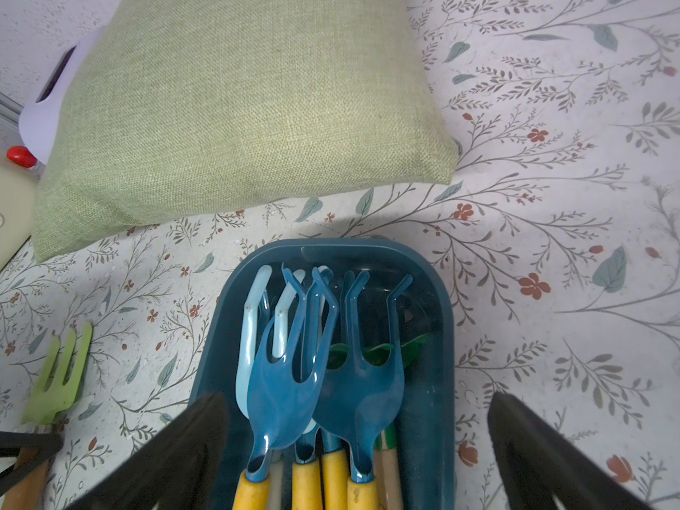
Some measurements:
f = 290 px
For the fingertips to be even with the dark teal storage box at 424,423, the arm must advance 6 cm.
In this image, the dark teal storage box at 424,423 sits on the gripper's right.
